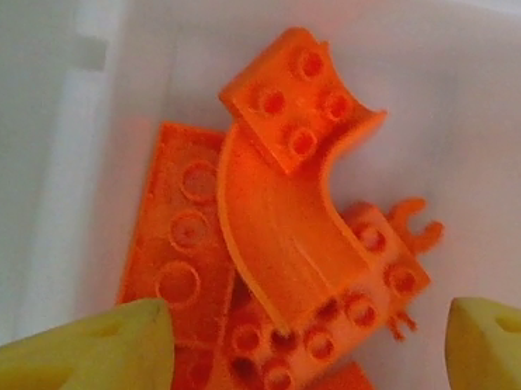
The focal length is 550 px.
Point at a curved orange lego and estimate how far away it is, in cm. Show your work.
Pixel: (294, 250)
Opposite edges: (296, 325), (305, 32)
Apparent span = √((305 − 296)² + (325 − 32)²) = 293 px
Physical span ≈ 8.3 cm
Distance = focal length × physical span ÷ apparent span = 550 × 8.3 ÷ 293 = 15.6 cm
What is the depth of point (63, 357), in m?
0.07
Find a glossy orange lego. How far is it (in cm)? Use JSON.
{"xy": [179, 260], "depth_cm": 16.1}
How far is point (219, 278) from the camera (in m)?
0.16
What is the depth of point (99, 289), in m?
0.13
